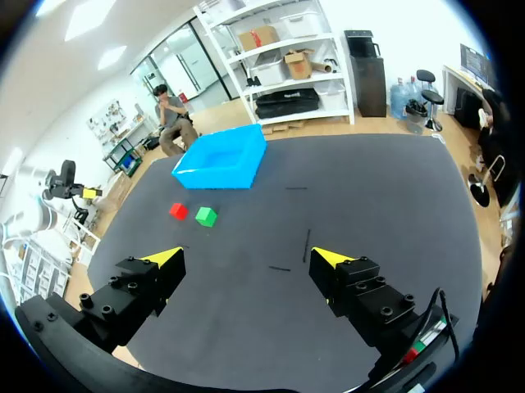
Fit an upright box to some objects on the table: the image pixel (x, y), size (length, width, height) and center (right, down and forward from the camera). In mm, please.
1. green cube: [206, 216]; [37, 34, 27]; [-116, 47, 359] mm

